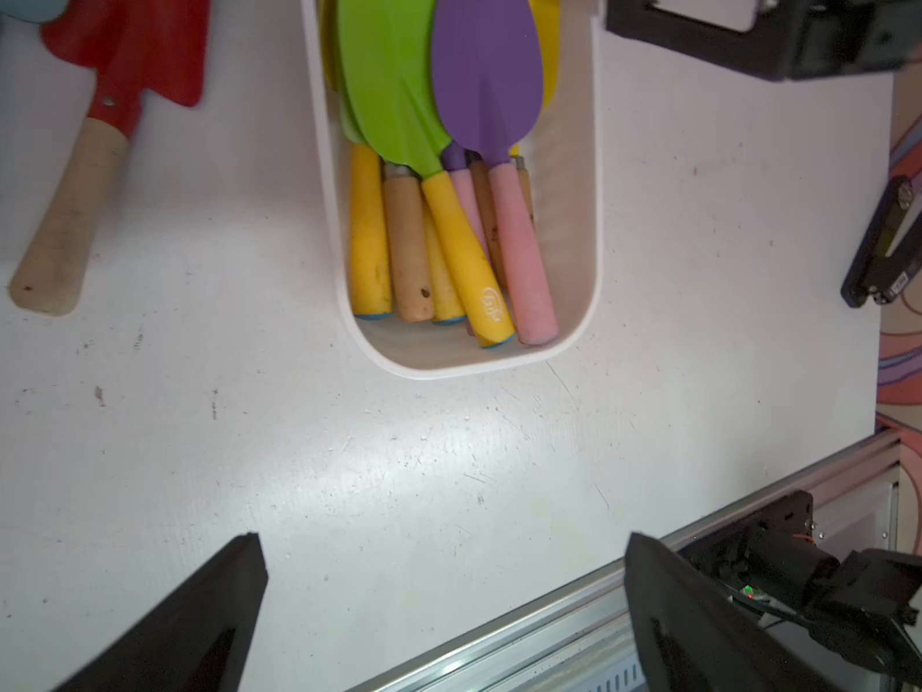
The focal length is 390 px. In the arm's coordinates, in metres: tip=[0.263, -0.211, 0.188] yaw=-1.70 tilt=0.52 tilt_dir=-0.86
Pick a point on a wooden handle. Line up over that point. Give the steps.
Wooden handle: at (45, 286)
Going straight down, the gripper lands at: (347, 398)
Gap right in the image ≈ -0.133 m
Gap up in the image ≈ 0.067 m
Image right, in the arm's axes = (cos(yaw), sin(yaw)) = (cos(-1.70), sin(-1.70)) = (-0.129, -0.992)
Image up, in the arm's axes = (-sin(yaw), cos(yaw)) = (0.992, -0.129)
Move = gap right × image right + gap up × image up = -0.133 × (-0.129, -0.992) + 0.067 × (0.992, -0.129) = (0.084, 0.123) m
New position = tip + move = (0.263, -0.211) + (0.084, 0.123) = (0.347, -0.088) m
Distance to move = √(0.084² + 0.123²) = 0.149 m
Already lined up (within 0.02 m)? 0.149 ≥ 0.02, so no
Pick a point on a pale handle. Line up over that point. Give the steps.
Pale handle: at (529, 292)
Going straight down, the gripper lands at: (347, 398)
Gap right in the image ≈ 0.100 m
Gap up in the image ≈ 0.064 m
Image right, in the arm's axes = (cos(yaw), sin(yaw)) = (cos(-1.70), sin(-1.70)) = (-0.129, -0.992)
Image up, in the arm's axes = (-sin(yaw), cos(yaw)) = (0.992, -0.129)
Move = gap right × image right + gap up × image up = 0.100 × (-0.129, -0.992) + 0.064 × (0.992, -0.129) = (0.051, -0.107) m
New position = tip + move = (0.263, -0.211) + (0.051, -0.107) = (0.314, -0.318) m
Distance to move = √(0.051² + (-0.107)²) = 0.119 m
Already lined up (within 0.02 m)? 0.119 ≥ 0.02, so no
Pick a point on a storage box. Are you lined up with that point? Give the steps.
Storage box: at (433, 361)
Going straight down, the gripper lands at: (347, 398)
Gap right in the image ≈ 0.041 m
Gap up in the image ≈ 0.028 m
Image right, in the arm's axes = (cos(yaw), sin(yaw)) = (cos(-1.70), sin(-1.70)) = (-0.129, -0.992)
Image up, in the arm's axes = (-sin(yaw), cos(yaw)) = (0.992, -0.129)
Move = gap right × image right + gap up × image up = 0.041 × (-0.129, -0.992) + 0.028 × (0.992, -0.129) = (0.022, -0.044) m
New position = tip + move = (0.263, -0.211) + (0.022, -0.044) = (0.285, -0.255) m
Distance to move = √(0.022² + (-0.044)²) = 0.049 m
Lined up (within 0.02 m)? 0.049 ≥ 0.02, so no
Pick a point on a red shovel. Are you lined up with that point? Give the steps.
Red shovel: at (137, 39)
Going straight down, the gripper lands at: (347, 398)
Gap right in the image ≈ -0.103 m
Gap up in the image ≈ 0.187 m
Image right, in the arm's axes = (cos(yaw), sin(yaw)) = (cos(-1.70), sin(-1.70)) = (-0.129, -0.992)
Image up, in the arm's axes = (-sin(yaw), cos(yaw)) = (0.992, -0.129)
Move = gap right × image right + gap up × image up = -0.103 × (-0.129, -0.992) + 0.187 × (0.992, -0.129) = (0.199, 0.078) m
New position = tip + move = (0.263, -0.211) + (0.199, 0.078) = (0.462, -0.133) m
Distance to move = √(0.199² + 0.078²) = 0.214 m
Lined up (within 0.02 m)? 0.214 ≥ 0.02, so no
